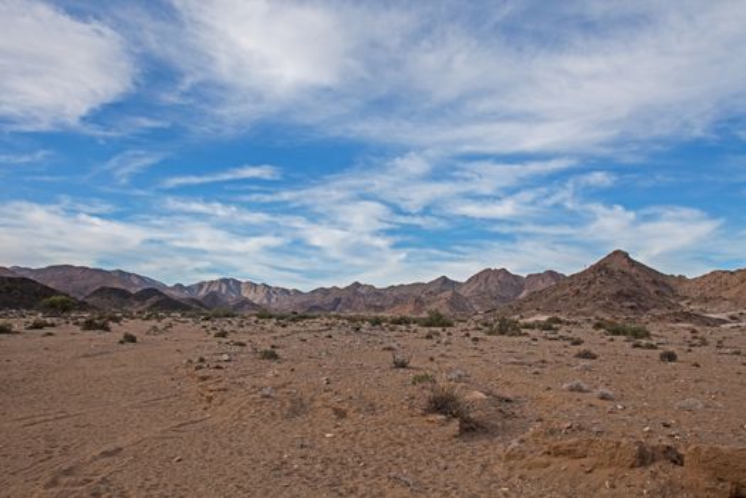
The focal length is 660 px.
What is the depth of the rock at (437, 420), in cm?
1135.9
